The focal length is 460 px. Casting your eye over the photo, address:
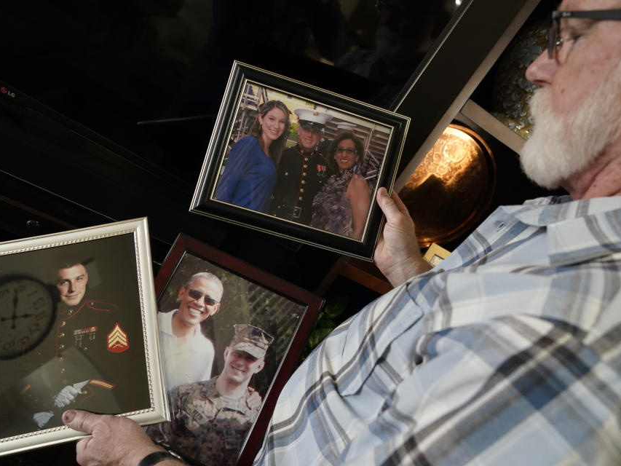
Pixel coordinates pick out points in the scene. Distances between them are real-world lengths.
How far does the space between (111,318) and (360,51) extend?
80 centimetres

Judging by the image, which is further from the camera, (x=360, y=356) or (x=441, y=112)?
(x=441, y=112)

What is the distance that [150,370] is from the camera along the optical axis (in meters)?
0.97

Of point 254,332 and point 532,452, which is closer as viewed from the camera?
point 532,452

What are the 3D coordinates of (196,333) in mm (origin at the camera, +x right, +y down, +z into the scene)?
(-265, 234, 1073)

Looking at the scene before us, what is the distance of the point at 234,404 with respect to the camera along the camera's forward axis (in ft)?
3.47

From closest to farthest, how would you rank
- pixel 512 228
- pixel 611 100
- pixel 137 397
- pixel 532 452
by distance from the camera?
pixel 532 452 → pixel 611 100 → pixel 512 228 → pixel 137 397

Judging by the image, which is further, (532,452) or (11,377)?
(11,377)

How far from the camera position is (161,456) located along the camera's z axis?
0.86 metres

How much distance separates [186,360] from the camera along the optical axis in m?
1.06

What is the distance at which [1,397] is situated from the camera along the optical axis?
928mm

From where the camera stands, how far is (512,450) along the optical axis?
1.59 ft

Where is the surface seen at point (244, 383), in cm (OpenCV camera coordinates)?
(-15, 35, 107)

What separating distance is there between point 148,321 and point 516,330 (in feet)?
2.46

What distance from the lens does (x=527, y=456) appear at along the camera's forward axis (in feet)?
1.56

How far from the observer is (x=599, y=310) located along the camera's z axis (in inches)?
19.6

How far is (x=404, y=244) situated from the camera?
1.08 m

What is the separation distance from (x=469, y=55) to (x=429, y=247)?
53cm

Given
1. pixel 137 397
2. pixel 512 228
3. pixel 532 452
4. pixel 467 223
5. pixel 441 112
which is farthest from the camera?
pixel 467 223

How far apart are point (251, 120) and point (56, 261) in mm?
521

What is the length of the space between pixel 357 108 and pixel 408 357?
0.60 meters

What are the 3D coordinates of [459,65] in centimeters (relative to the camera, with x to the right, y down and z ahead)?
(36, -41, 110)

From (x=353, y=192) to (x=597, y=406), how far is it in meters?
0.69
